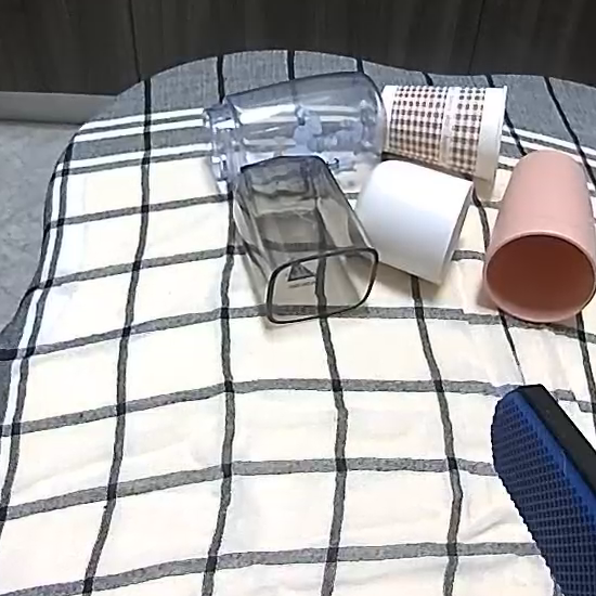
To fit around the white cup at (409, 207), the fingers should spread 6.5 centimeters.
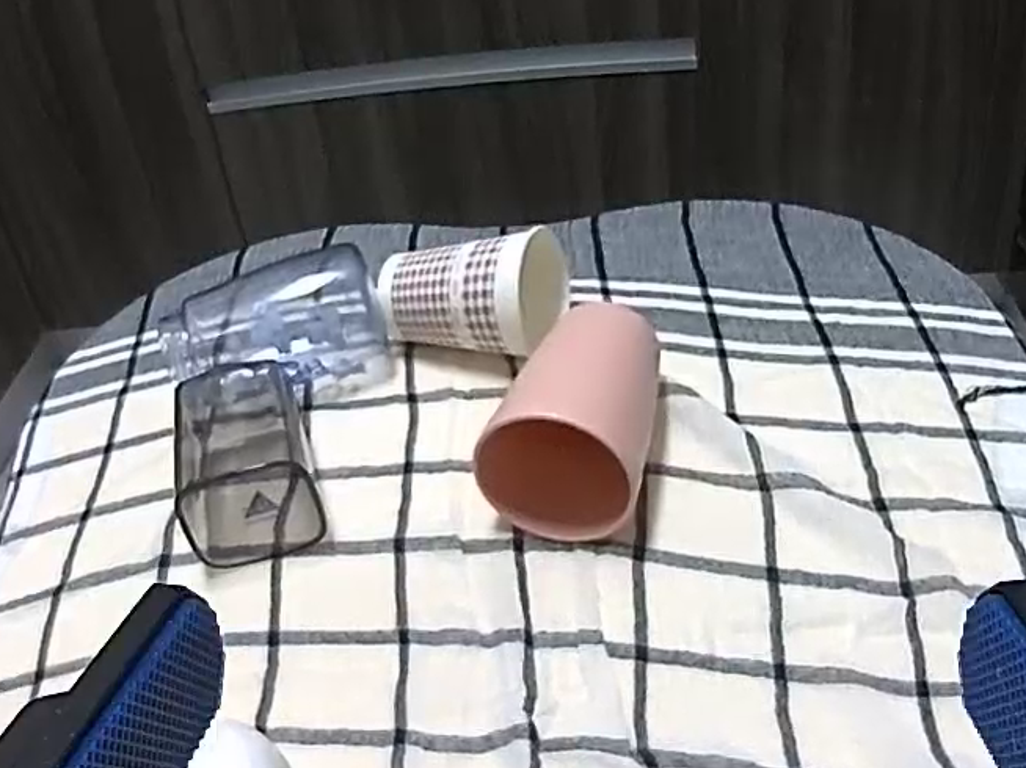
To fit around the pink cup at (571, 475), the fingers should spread 6.8 centimeters.
